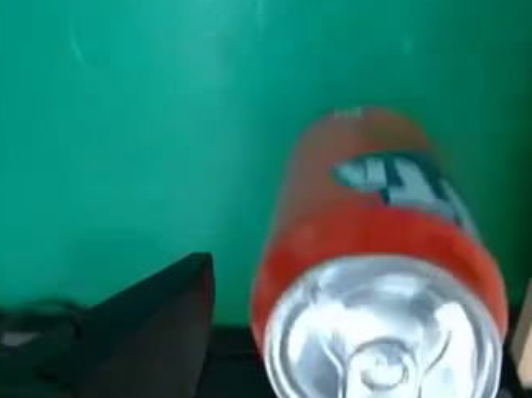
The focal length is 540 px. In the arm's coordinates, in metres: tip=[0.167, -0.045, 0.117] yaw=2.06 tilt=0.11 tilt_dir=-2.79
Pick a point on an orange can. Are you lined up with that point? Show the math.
Orange can: at (374, 293)
Going straight down, the gripper lands at: (375, 278)
Gap right in the picture ≈ -0.002 m
Gap up in the picture ≈ 0.005 m, ignoring height (the point only appears below the landing spot because of the viewpoint)
Picture right, in the arm's axes = (cos(yaw), sin(yaw)) = (cos(2.06), sin(2.06)) = (-0.470, 0.883)
Picture up, in the arm's axes = (-sin(yaw), cos(yaw)) = (-0.883, -0.470)
Move = gap right * picture right + gap up * picture up = -0.002 * (-0.470, 0.883) + 0.005 * (-0.883, -0.470) = (-0.003, -0.004) m
Target = tip + move = (0.167, -0.045) + (-0.003, -0.004) = (0.164, -0.049) m
Distance to move = sqrt((-0.003)^2 + (-0.004)^2) = 0.005 m
Lined up (within 0.02 m)? 0.005 < 0.02, so yes
